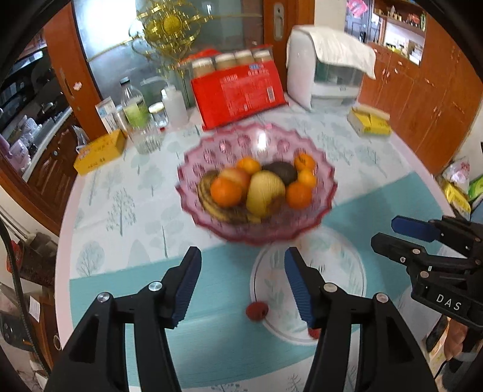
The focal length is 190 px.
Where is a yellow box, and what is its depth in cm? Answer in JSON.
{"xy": [108, 147], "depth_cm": 42.6}
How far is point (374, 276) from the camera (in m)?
0.251
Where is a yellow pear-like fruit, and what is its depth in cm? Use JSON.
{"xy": [265, 196], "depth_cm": 27.7}
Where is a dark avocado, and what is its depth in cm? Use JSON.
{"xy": [282, 169], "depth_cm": 31.9}
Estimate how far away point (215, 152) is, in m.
0.373
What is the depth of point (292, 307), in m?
0.244
